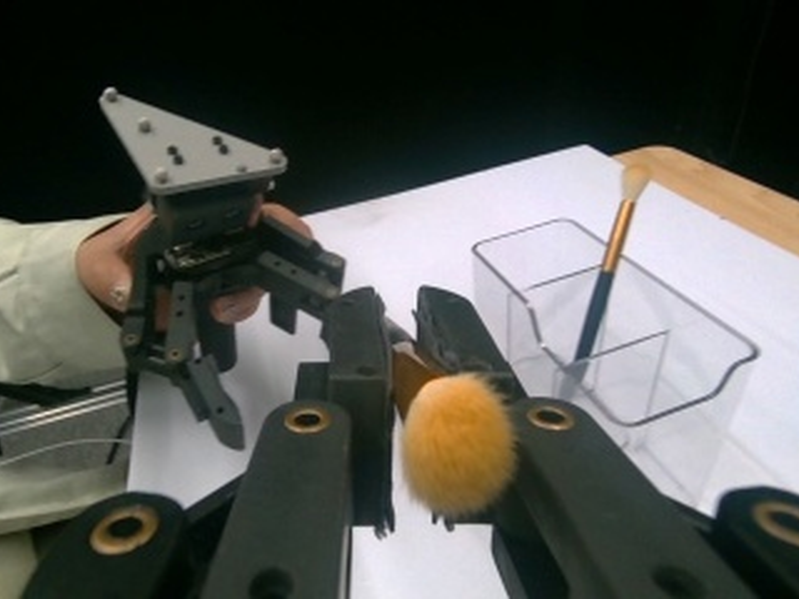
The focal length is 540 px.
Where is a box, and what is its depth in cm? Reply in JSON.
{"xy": [657, 380], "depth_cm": 26.3}
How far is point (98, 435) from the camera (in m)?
1.29
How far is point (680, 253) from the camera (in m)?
0.43
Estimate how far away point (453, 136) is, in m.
1.10
